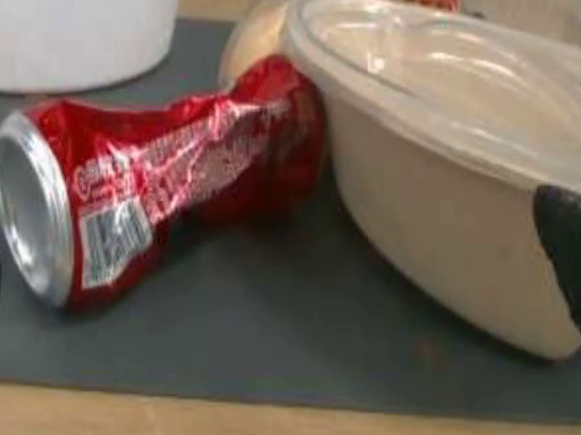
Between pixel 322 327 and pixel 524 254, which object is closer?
pixel 524 254

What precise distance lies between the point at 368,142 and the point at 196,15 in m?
0.374

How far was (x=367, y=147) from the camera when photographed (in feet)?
0.787

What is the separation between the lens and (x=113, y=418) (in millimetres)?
204

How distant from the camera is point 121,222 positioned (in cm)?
22.8

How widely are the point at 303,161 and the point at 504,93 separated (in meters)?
0.095

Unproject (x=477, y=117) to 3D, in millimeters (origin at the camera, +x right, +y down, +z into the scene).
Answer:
(84, -35, 305)

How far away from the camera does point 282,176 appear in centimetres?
28.5

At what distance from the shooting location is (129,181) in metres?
0.233

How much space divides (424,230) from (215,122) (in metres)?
0.085

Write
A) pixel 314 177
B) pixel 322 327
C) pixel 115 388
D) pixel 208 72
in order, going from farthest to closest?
pixel 208 72 → pixel 314 177 → pixel 322 327 → pixel 115 388

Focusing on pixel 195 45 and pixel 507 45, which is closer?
pixel 507 45

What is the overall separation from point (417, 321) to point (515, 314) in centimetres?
4.1

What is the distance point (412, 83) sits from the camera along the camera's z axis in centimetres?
31.9

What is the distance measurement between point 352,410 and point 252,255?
0.078 metres

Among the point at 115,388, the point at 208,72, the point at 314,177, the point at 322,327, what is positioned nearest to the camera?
the point at 115,388

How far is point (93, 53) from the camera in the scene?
39.1 cm

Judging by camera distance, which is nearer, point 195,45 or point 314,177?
point 314,177

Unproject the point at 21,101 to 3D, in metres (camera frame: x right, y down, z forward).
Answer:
(-0.167, -0.054, 0.380)

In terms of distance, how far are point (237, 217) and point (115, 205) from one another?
0.241 ft

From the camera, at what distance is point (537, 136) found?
29.0 cm

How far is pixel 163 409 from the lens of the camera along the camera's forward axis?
0.210 m

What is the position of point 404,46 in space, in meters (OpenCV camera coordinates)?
(0.056, -0.064, 0.328)
